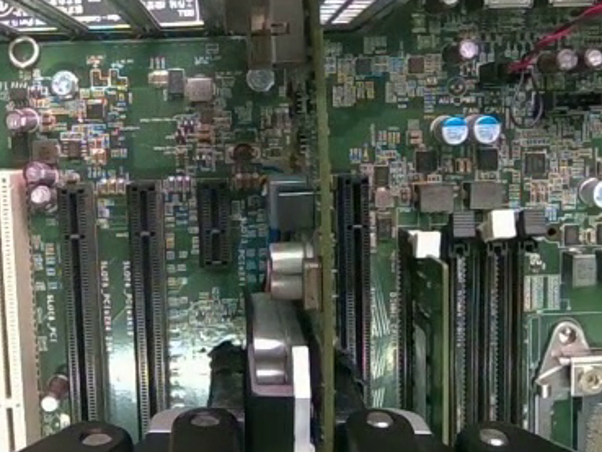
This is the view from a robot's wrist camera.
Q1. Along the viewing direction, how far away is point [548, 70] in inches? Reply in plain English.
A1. In this image, the depth of point [548, 70] is roughly 7.5 inches.

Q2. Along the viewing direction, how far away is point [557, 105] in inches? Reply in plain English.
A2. In this image, the depth of point [557, 105] is roughly 7.4 inches.

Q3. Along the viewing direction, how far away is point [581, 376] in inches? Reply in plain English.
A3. In this image, the depth of point [581, 376] is roughly 8.2 inches.

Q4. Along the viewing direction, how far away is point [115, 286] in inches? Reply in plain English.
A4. In this image, the depth of point [115, 286] is roughly 7.6 inches.

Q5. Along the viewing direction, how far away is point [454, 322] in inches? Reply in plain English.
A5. In this image, the depth of point [454, 322] is roughly 8.0 inches.

